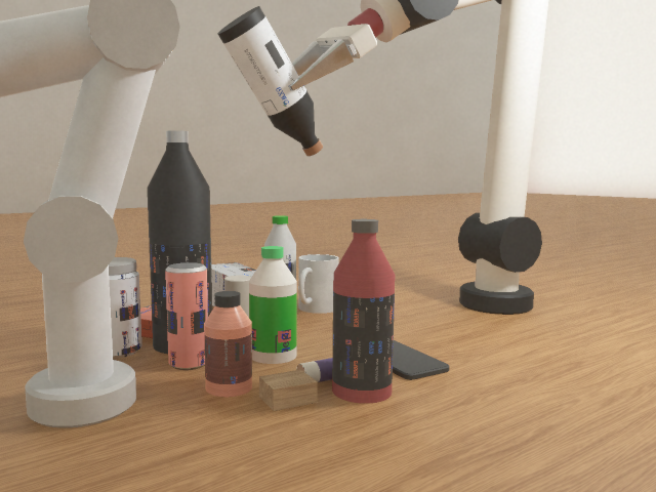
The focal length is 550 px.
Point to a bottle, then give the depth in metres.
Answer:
(273, 309), 0.728 metres

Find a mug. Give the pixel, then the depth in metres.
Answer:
(317,283), 0.990 metres

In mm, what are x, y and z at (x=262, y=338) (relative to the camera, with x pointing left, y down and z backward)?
(87, 124, -735)

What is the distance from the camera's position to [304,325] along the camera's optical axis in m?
0.920

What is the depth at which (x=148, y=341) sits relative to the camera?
81.8 centimetres

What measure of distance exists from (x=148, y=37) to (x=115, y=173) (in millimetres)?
139

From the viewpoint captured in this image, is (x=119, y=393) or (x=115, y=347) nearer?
(x=119, y=393)

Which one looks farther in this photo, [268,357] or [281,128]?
[281,128]

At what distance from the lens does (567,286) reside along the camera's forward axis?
125.6 centimetres

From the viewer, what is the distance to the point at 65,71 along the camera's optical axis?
1.714ft

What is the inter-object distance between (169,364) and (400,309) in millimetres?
472

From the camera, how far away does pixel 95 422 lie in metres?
0.551

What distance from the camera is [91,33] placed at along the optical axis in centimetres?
50.8

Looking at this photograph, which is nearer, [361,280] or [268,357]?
[361,280]

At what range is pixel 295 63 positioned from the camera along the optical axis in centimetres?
85.5

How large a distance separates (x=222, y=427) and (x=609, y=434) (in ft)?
1.259

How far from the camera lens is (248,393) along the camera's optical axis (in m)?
0.642

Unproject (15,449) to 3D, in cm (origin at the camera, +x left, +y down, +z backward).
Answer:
(29.2, 19.1, -49.9)

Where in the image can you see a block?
[287, 390]

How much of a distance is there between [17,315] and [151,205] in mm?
409
